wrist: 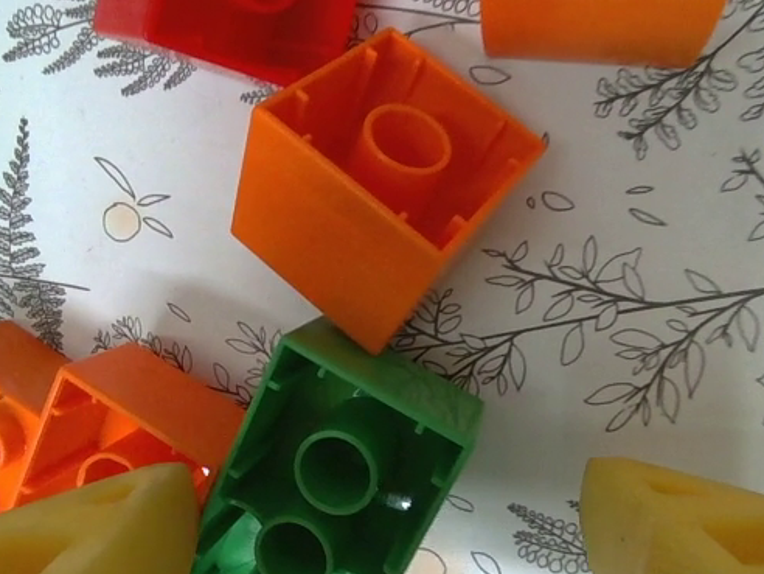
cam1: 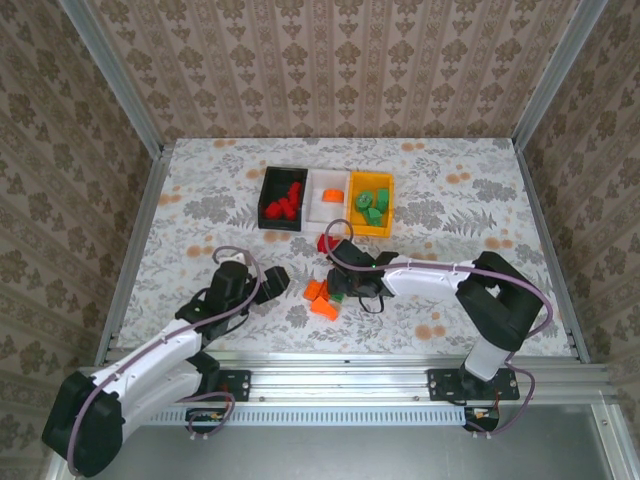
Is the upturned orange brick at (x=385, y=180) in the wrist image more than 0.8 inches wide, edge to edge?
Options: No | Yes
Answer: Yes
